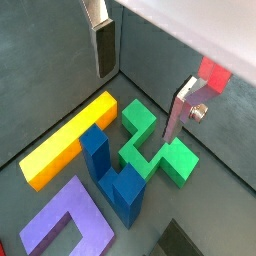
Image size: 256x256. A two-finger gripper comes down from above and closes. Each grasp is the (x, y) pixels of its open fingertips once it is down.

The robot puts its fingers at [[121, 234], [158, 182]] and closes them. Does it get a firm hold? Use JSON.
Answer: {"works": false, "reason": "off_balance"}

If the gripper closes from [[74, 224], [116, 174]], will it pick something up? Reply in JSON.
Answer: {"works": false, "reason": "slips"}

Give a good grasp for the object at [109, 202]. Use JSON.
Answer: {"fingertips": [[100, 211], [139, 162]]}

